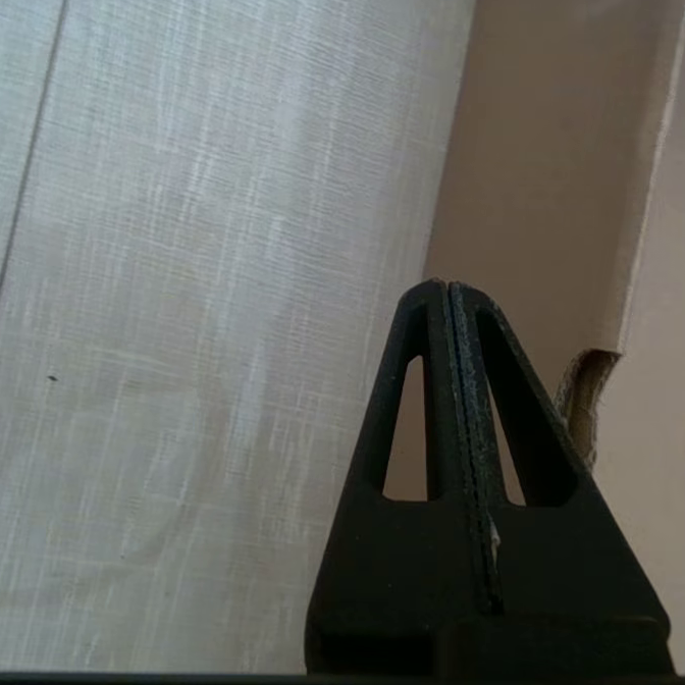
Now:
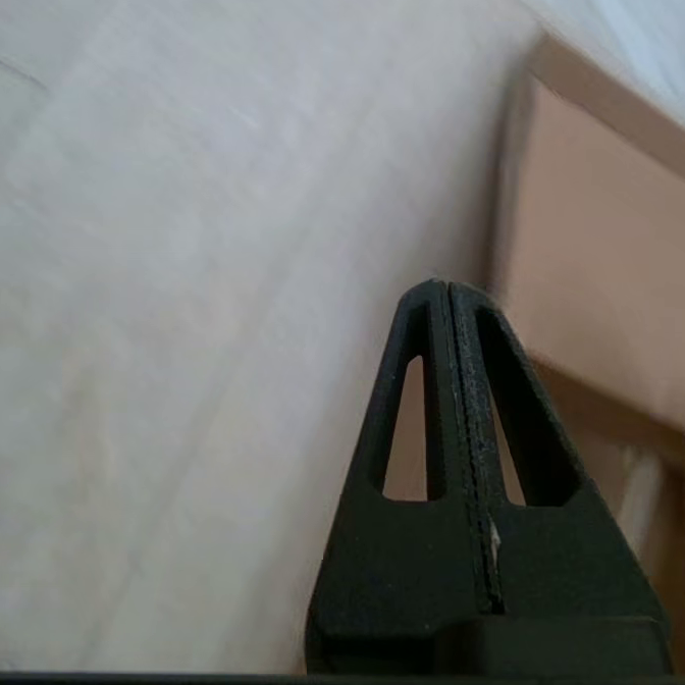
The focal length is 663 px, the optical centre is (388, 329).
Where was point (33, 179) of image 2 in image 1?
out of view
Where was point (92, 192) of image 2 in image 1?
out of view
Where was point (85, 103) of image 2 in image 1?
out of view
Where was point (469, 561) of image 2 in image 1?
on the gripper
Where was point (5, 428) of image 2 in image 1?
out of view
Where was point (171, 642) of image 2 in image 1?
[82, 621]
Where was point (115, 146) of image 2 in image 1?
out of view
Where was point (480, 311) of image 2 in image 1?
on the gripper
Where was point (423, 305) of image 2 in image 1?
on the gripper
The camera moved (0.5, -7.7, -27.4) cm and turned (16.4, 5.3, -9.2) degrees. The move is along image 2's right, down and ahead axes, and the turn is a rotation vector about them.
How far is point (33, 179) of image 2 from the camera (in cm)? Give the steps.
Same point in image 1: out of view, so can't triangulate
Depth by eye ≈ 43.9 cm
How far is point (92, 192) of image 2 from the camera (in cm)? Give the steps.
Same point in image 1: out of view, so can't triangulate
Depth by eye ≈ 45.4 cm
